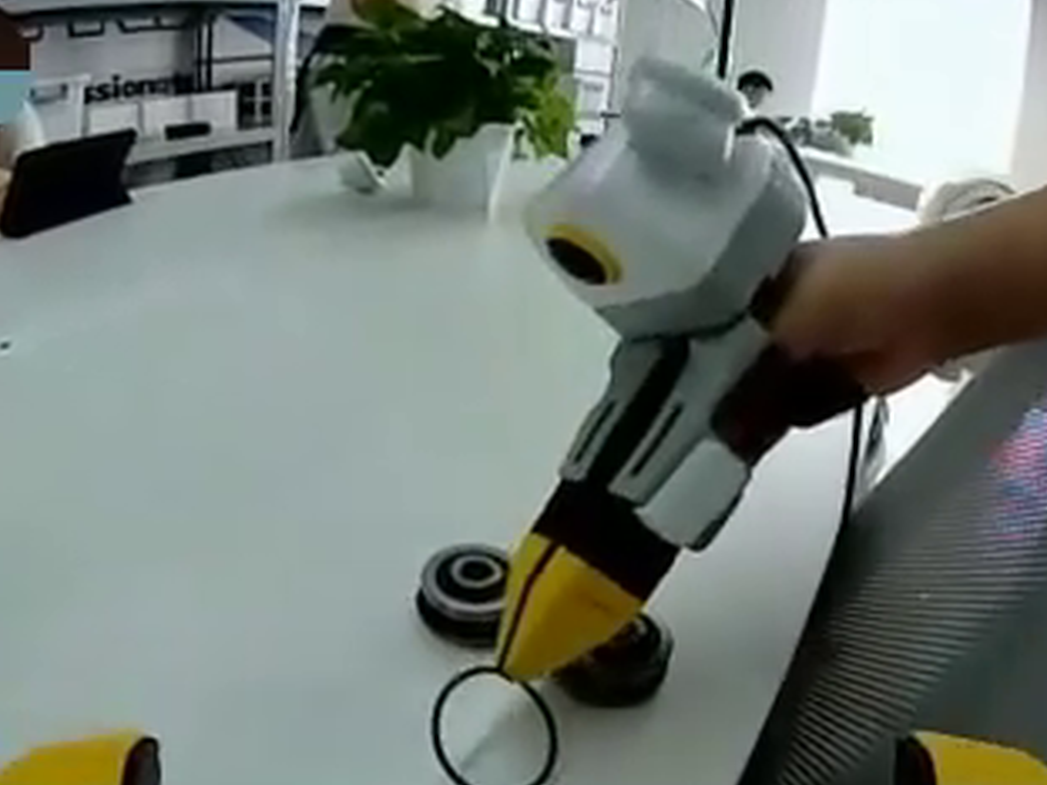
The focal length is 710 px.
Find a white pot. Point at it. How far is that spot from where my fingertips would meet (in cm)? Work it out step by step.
Where the fingertips would meet: at (573, 752), depth ≈ 11.6 cm
White pot: at (458, 179), depth ≈ 92.5 cm
Ahead = object depth − fingertip depth = 92.5 − 11.6 = 80.9 cm
Right of the fingertips ≈ -13.4 cm
Down from the fingertips ≈ -39.0 cm
Total distance = √(ahead² + right² + down²) = √(80.9² + (-13.4)² + (-39.0)²) = 90.8 cm
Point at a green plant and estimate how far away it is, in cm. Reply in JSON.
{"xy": [427, 78], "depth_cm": 83.2}
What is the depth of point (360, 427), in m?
0.401
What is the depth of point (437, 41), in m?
0.840
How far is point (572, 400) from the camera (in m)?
0.458
